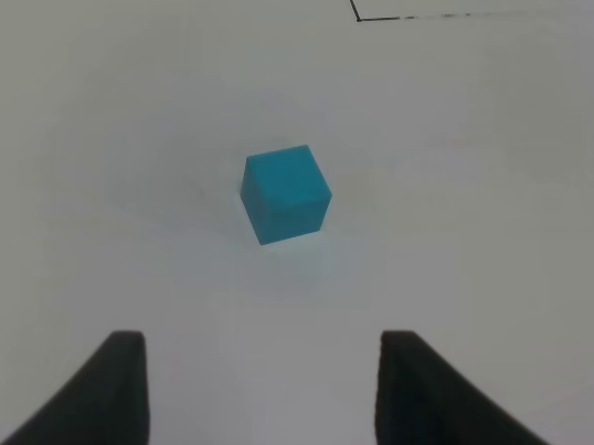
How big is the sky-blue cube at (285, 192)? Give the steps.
Actual span ≈ 5.3 cm
Edges: (275, 152), (296, 236)
Span in the image = √((296 − 275)² + (236 − 152)²) = 87 px
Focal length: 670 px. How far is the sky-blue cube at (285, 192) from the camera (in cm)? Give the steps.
Depth = focal length × actual span ÷ span in the image = 670 × 5.3 ÷ 87 = 40.8 cm
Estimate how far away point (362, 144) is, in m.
0.46
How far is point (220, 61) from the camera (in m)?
0.50
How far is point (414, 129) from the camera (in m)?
0.48
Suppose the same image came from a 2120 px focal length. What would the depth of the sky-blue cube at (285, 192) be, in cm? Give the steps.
Depth = focal length × actual span ÷ span in the image = 2120 × 5.3 ÷ 87 = 129.1 cm
